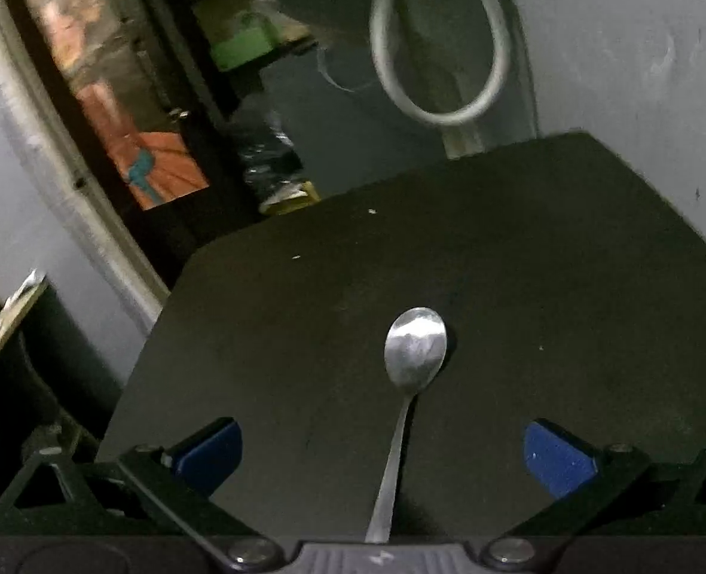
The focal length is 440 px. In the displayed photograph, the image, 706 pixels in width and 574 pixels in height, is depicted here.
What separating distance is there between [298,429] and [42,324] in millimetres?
1089

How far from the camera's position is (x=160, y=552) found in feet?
0.165

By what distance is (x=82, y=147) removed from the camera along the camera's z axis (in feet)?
2.611

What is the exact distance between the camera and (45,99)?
2.296 feet

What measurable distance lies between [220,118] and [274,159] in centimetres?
29.4

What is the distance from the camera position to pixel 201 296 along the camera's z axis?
42.6 centimetres

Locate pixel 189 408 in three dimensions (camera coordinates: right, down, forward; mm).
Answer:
(-121, 87, 300)

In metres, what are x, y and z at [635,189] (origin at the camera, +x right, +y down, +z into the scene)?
(0.221, -0.081, 0.293)

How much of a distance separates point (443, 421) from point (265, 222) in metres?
0.355

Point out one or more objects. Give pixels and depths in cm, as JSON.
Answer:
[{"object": "metal spoon", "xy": [411, 372], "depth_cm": 24.7}, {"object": "black table", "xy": [556, 271], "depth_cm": 26.3}]

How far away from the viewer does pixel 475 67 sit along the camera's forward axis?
1.933 ft

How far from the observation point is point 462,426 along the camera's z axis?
207mm

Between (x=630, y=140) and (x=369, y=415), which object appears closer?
(x=369, y=415)

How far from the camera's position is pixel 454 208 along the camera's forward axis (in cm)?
36.7

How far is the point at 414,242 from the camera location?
35.0 cm

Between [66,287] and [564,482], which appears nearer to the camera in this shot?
[564,482]
